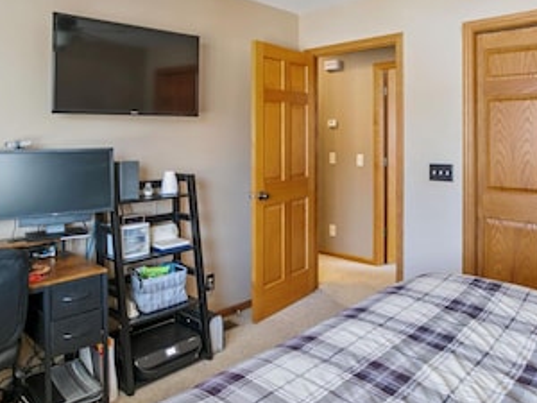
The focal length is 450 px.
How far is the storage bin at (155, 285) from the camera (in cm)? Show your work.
Edges: (130, 288), (186, 288)
Physical size ≈ 33.4 cm
Size in pixels = 186 - 130 = 56 px
Distance = focal length × physical size / size in pixels = 450 × 33.4 / 56 = 268.4 cm
